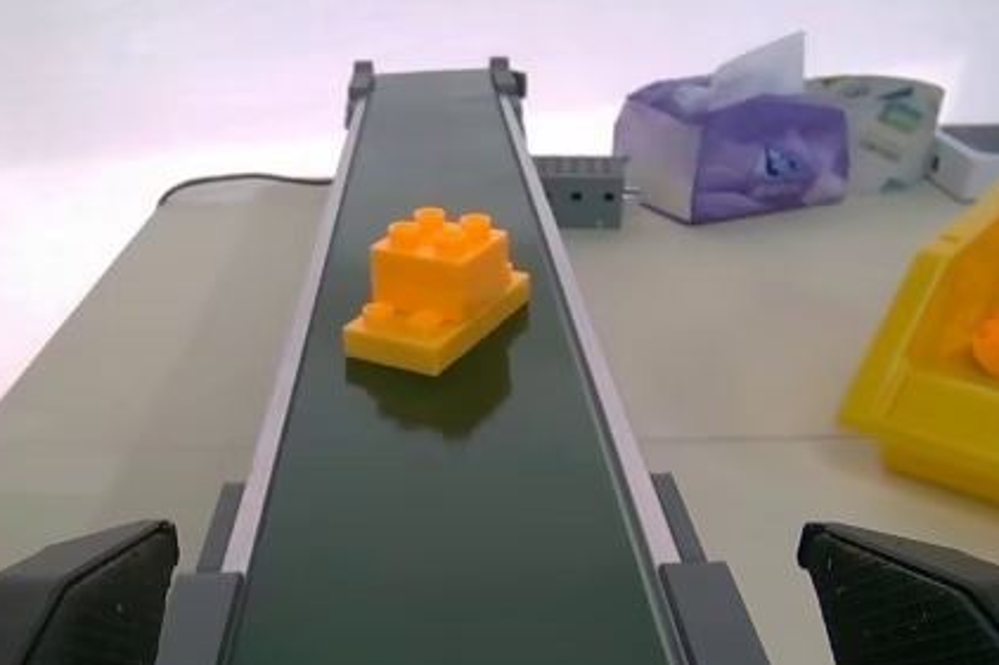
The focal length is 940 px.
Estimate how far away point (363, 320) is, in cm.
26.7
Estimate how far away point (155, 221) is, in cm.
62.5
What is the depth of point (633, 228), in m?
0.568
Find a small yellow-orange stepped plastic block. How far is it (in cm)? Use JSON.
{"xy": [448, 287], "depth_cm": 25.8}
